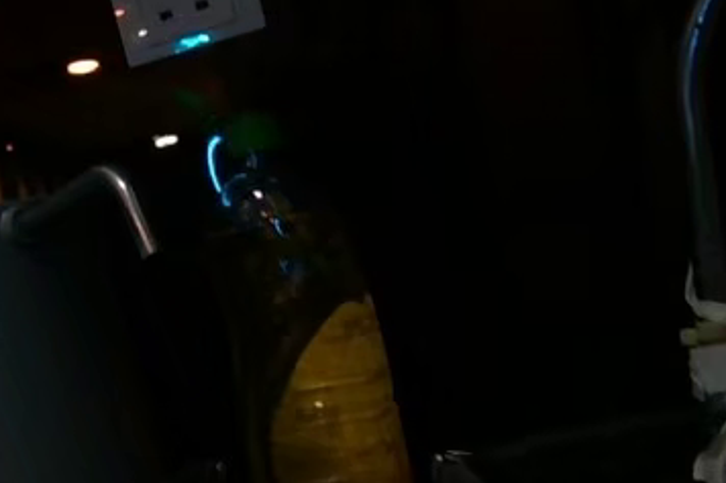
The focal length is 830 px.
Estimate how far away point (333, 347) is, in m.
0.422
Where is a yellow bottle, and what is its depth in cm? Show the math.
Location: (327, 445)
Opposite edges: (244, 404), (390, 377)
Apparent size = sqrt((390 - 244)^2 + (404 - 377)^2) = 148 px
True size ≈ 7.8 cm
Distance = focal length * true size / apparent size = 830 * 7.8 / 148 = 43.7 cm
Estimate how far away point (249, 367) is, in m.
0.432
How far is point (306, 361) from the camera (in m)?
0.428
